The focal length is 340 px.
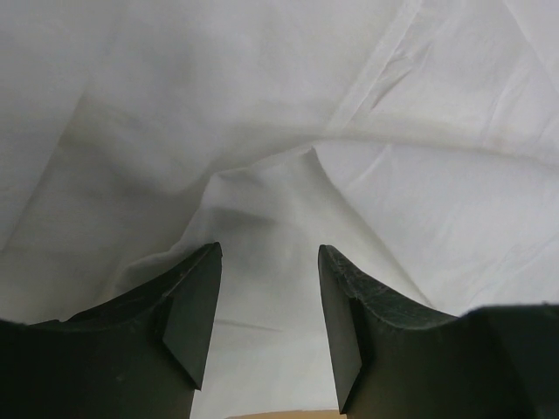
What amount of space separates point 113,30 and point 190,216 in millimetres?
64

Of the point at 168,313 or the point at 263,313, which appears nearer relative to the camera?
the point at 168,313

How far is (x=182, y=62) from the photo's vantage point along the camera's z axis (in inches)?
4.42

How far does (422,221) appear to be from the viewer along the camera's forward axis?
0.187 metres

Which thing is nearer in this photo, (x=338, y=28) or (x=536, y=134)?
(x=338, y=28)

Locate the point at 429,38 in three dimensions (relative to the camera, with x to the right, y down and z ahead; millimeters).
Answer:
(68, -81, 155)

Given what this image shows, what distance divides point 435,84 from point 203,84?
0.116m

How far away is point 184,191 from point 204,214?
0.011 meters

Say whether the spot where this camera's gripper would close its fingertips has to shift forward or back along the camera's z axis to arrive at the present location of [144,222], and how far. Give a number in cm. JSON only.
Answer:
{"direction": "back", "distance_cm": 2.5}

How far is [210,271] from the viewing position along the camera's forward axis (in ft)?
0.423

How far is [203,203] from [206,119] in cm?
3.1

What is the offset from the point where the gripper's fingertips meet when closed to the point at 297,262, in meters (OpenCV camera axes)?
(0.013, 0.006, 0.011)

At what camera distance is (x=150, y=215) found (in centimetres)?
12.5

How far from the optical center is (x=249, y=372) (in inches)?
6.83

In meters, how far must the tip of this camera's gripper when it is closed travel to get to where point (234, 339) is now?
0.047

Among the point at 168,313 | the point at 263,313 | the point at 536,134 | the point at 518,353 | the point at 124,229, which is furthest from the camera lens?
the point at 536,134

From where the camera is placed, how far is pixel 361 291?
0.091 m

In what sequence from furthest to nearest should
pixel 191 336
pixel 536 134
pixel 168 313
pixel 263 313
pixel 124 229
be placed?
pixel 536 134 > pixel 263 313 > pixel 124 229 > pixel 191 336 > pixel 168 313

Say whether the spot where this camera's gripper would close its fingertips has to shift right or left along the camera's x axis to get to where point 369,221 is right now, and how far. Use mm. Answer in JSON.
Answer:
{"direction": "right", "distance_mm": 49}

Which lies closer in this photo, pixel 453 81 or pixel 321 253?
pixel 321 253

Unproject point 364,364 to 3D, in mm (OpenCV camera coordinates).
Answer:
(17, 30, 69)

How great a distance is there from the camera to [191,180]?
127 millimetres

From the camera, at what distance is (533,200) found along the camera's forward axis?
24.2 centimetres

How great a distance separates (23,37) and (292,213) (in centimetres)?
10.5

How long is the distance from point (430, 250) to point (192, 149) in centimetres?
14.9

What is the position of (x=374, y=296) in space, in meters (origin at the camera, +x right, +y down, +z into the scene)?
(0.024, 0.021, 0.088)

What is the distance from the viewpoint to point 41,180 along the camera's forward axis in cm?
10.5
